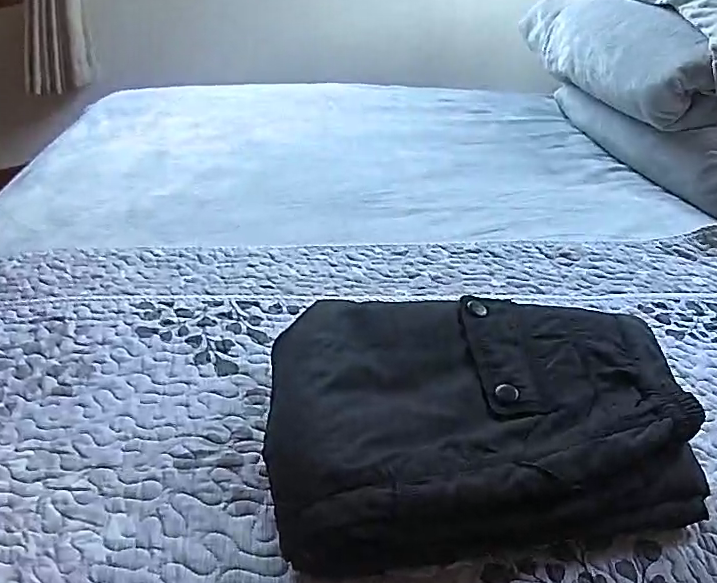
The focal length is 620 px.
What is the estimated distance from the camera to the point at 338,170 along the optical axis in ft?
3.598

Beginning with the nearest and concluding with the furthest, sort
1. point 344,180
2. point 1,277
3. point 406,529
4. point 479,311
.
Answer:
point 406,529 → point 479,311 → point 1,277 → point 344,180

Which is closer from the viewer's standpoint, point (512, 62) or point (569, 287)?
point (569, 287)

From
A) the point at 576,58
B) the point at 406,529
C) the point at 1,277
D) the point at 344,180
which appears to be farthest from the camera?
the point at 576,58

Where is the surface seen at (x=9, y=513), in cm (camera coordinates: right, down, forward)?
(-28.5, 16.0, 41.2)

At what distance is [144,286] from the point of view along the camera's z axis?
0.734m

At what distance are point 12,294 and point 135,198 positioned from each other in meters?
0.315

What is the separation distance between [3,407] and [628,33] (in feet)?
4.191

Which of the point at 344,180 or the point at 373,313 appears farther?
the point at 344,180

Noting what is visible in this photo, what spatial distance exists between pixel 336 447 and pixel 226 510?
110 millimetres

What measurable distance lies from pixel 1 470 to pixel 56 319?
24.3 cm

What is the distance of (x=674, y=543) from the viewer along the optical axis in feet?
1.340

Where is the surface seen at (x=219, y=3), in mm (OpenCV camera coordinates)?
(-478, -1005, 1909)

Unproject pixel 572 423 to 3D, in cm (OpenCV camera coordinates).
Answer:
(15.9, 9.5, 42.9)

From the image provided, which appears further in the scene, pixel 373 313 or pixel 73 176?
pixel 73 176

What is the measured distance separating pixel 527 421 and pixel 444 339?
9.6cm

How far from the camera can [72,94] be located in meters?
1.972

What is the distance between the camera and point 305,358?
1.561 feet

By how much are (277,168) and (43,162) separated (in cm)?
51.2

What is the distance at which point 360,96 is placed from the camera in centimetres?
150.9

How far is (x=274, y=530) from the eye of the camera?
0.416 m

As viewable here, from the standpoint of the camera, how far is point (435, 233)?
898 millimetres

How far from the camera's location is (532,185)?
1.080 metres
